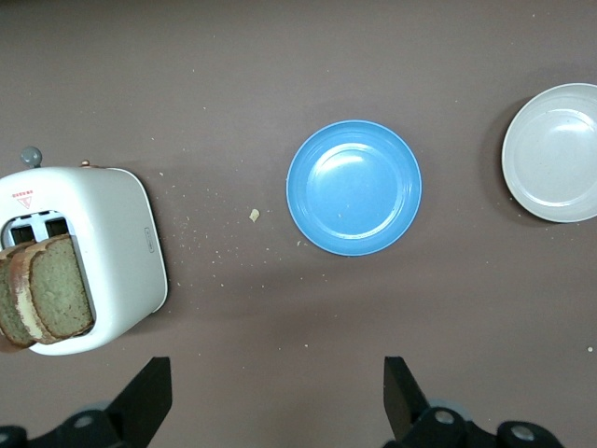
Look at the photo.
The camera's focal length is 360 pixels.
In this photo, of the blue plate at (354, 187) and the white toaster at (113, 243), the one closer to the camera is the white toaster.
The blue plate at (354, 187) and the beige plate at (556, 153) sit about 29 cm from each other.
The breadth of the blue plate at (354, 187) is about 20 cm.
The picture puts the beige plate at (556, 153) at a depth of 52 cm.
